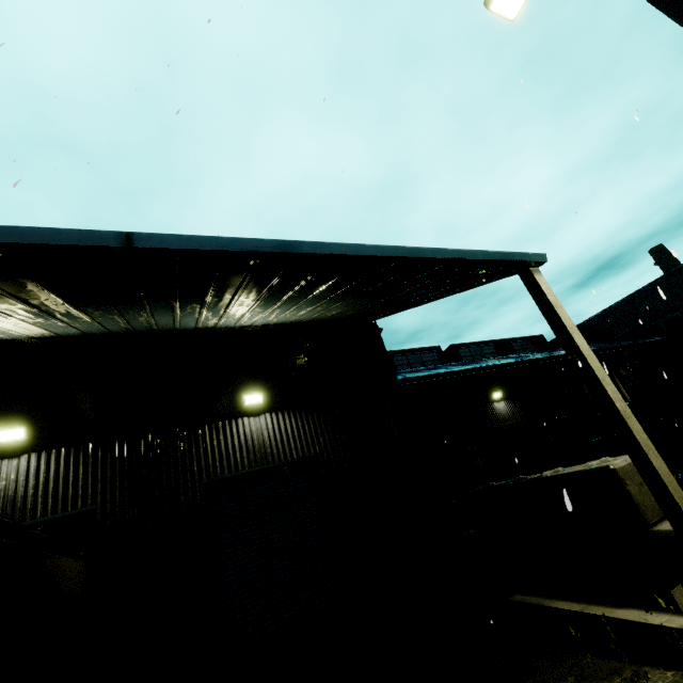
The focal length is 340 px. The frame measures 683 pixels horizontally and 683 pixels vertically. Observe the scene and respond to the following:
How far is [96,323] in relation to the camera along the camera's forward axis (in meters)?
6.79

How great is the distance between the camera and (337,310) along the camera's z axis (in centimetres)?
861

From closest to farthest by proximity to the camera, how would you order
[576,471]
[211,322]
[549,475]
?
[576,471], [549,475], [211,322]

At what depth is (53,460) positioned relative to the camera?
288 inches

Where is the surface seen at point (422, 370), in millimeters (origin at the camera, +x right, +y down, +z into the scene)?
(3652, 1330, 15477)

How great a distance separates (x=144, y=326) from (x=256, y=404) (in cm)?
344

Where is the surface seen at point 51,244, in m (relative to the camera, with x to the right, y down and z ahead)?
(-2.76, -0.92, 3.25)

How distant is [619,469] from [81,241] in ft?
26.5

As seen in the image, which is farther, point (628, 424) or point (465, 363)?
point (465, 363)

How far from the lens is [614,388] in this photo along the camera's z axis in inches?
213

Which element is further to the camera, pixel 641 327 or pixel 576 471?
pixel 641 327

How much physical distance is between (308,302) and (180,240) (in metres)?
3.63

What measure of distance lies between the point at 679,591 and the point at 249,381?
354 inches

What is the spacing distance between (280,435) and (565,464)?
39.5 feet

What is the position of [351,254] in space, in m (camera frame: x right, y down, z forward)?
(0.14, -1.18, 4.62)

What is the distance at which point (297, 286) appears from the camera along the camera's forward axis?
5695 millimetres

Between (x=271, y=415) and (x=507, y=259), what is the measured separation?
6.87 meters

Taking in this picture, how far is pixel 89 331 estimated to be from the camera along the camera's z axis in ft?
24.6

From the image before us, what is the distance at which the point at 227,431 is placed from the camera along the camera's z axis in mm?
8812

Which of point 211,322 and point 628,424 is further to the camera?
point 211,322

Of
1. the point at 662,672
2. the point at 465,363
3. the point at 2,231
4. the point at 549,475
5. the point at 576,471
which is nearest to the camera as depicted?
the point at 2,231

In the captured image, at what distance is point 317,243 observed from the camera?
445cm

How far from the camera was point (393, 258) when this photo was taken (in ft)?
16.3
